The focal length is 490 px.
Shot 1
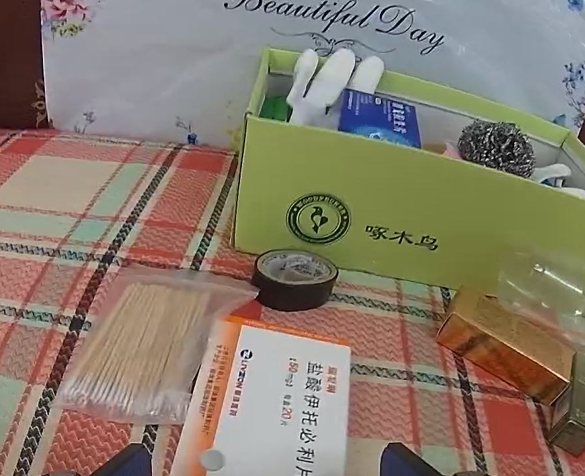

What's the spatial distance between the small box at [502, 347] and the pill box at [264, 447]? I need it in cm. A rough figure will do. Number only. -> 15
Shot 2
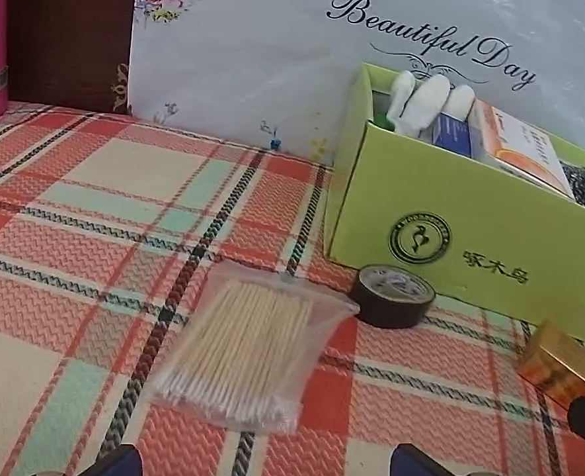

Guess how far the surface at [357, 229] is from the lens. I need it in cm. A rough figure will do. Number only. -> 27
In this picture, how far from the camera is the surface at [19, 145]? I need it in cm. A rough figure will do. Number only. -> 33
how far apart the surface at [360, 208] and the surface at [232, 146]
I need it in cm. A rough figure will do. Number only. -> 17
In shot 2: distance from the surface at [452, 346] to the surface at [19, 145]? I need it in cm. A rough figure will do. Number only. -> 33
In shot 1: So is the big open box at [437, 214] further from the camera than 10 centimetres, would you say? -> Yep.
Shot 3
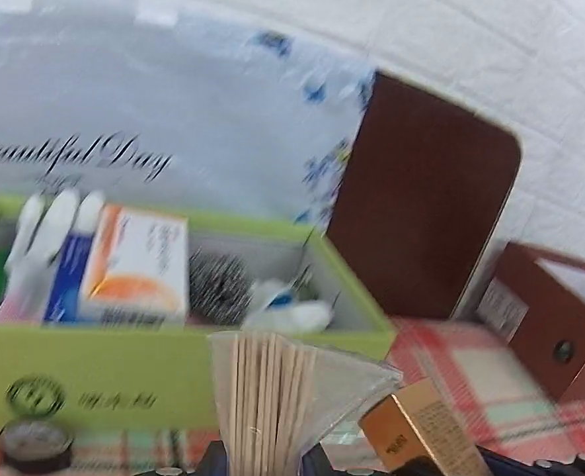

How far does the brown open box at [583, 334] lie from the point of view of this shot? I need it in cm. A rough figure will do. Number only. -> 45
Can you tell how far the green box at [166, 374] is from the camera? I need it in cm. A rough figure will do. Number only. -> 27
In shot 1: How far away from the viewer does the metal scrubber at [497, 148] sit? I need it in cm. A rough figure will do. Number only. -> 31
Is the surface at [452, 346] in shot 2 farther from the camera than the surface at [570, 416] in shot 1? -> Yep.
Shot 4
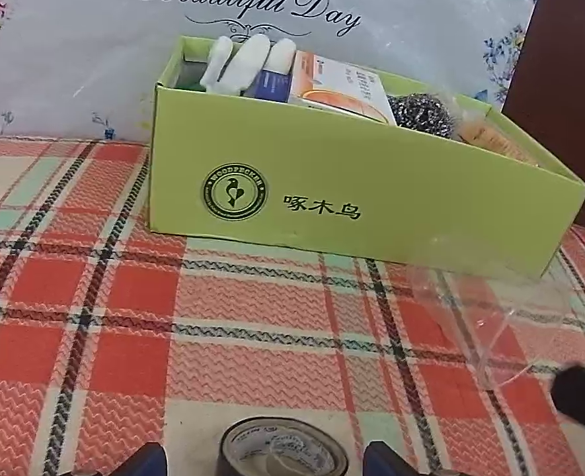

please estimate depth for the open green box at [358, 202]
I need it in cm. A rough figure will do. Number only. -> 28
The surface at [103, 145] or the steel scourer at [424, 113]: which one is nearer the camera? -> steel scourer at [424, 113]
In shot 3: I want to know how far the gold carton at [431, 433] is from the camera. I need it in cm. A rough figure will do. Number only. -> 18
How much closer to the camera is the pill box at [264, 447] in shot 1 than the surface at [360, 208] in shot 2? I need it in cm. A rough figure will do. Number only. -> 9
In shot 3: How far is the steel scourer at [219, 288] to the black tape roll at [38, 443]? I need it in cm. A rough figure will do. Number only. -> 15
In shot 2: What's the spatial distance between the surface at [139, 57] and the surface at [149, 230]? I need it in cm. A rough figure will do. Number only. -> 20
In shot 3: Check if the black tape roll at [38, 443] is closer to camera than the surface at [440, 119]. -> Yep.
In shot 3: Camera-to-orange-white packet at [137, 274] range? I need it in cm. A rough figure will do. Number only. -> 30
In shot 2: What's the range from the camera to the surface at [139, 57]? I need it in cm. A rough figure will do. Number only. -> 39
